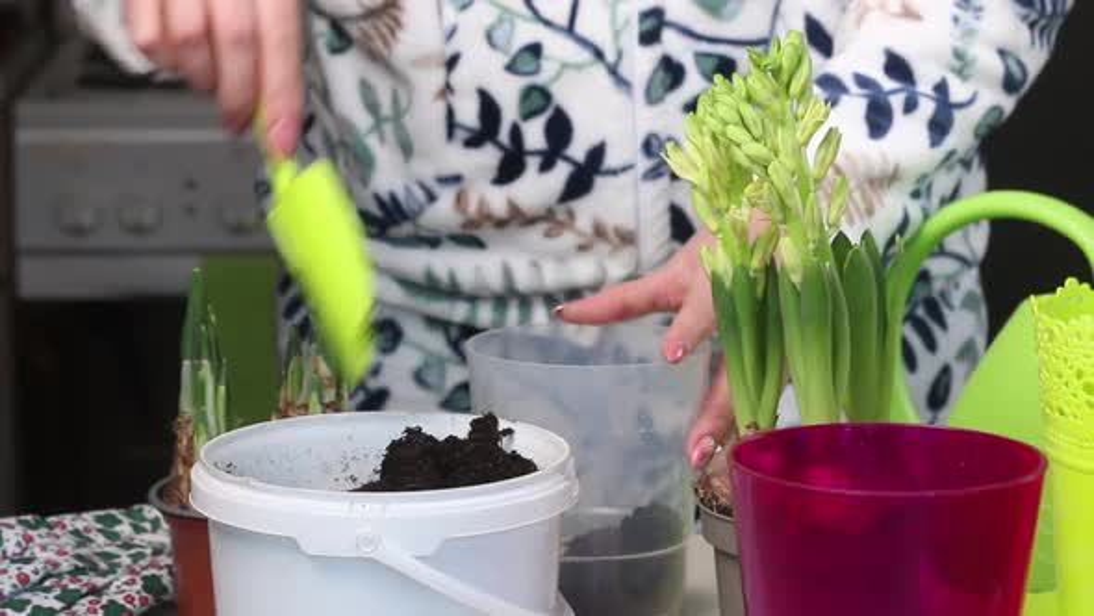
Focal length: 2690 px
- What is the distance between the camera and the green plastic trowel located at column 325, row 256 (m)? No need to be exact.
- Somewhere near 1.4 m.
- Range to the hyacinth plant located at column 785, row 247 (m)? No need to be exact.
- That's 1.4 m.
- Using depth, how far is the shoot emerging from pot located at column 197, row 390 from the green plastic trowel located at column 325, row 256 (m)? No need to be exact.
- I'd say 0.2 m.
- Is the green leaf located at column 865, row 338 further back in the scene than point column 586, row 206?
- no
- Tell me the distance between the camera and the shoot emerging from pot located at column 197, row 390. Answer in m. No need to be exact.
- That's 1.6 m.
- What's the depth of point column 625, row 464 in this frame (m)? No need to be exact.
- It's 1.5 m away.
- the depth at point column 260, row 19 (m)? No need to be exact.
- Somewhere near 1.6 m.
